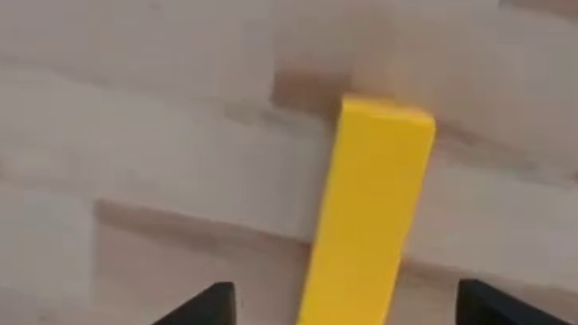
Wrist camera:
* **L/R of the yellow bar block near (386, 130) w.r.t. gripper:** right
* **axial distance tip to the yellow bar block:** 6 cm
